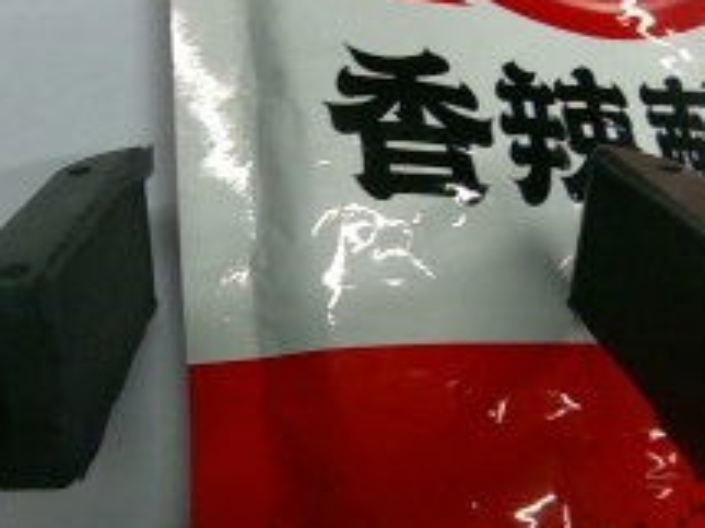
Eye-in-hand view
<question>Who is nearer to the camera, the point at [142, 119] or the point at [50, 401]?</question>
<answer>the point at [50, 401]</answer>
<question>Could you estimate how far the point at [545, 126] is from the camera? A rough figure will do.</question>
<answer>12 cm</answer>
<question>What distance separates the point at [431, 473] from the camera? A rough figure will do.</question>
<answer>9 cm</answer>
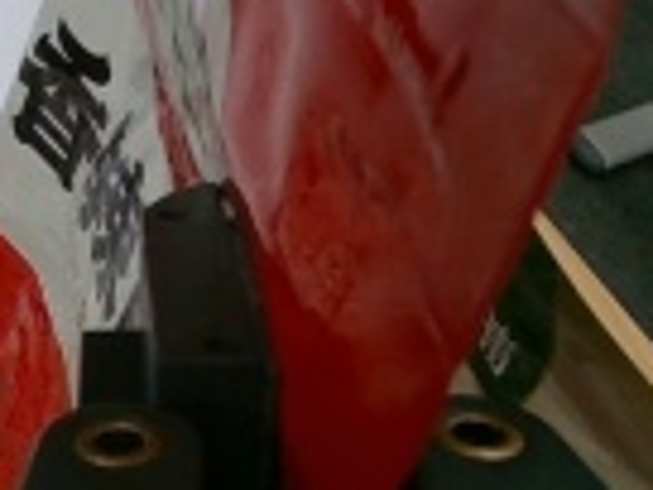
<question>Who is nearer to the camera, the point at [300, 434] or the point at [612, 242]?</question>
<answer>the point at [300, 434]</answer>
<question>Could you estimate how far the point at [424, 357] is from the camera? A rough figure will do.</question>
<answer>7 cm</answer>
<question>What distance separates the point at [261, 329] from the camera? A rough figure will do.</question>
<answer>8 cm</answer>
